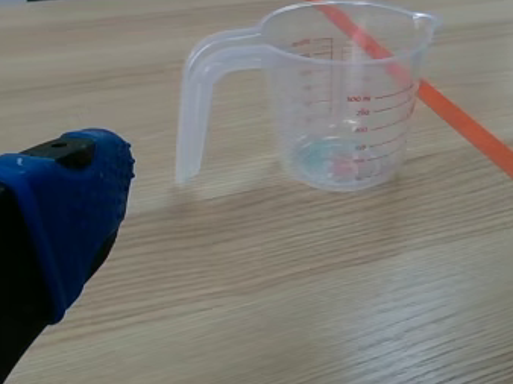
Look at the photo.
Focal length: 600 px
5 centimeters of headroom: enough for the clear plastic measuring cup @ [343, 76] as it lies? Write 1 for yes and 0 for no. 0
